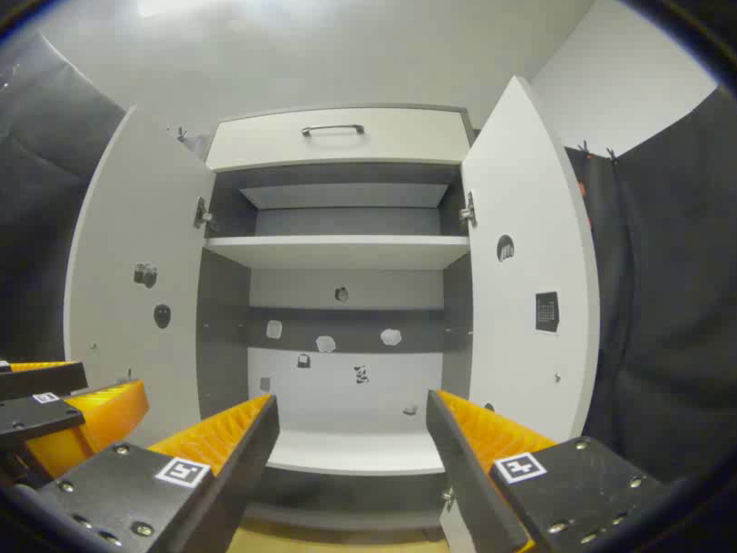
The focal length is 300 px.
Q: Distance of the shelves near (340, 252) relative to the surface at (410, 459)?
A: Looks like 500mm.
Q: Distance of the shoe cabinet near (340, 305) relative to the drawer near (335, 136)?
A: Looks like 439mm.
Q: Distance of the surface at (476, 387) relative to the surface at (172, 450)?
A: Looks like 434mm.
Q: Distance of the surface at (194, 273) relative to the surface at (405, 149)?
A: Looks like 456mm.
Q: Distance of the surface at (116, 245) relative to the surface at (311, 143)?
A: Looks like 390mm.
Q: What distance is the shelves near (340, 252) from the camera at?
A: Roughly 542mm from the viewpoint.
